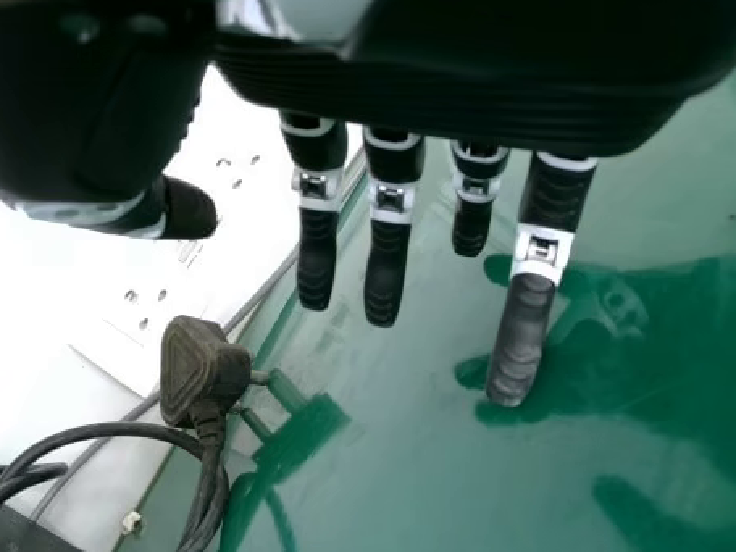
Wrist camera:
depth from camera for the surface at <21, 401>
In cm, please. 27.8
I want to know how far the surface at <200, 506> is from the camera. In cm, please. 18.5
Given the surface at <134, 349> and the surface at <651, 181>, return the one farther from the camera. surface at <134, 349>
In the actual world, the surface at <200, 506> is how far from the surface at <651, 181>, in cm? 16.4
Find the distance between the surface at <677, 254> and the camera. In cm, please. 10.5
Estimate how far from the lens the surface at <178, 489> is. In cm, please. 24.5
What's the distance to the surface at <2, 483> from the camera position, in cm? 18.3
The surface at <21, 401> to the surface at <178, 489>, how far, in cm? 10.3
